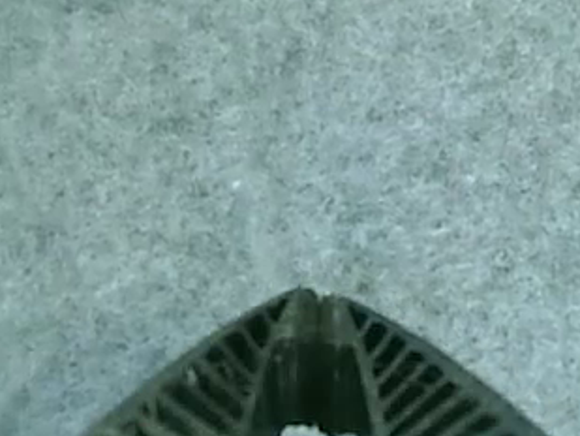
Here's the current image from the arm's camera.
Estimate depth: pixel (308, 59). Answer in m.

About 0.183 metres

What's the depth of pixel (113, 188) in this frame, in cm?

About 17.7 centimetres

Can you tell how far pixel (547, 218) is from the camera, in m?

About 0.170 metres

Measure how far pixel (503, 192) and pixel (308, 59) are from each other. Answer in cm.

About 5.1 centimetres

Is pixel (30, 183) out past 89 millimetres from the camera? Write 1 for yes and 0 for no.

1

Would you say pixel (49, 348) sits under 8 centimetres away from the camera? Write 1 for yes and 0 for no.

0

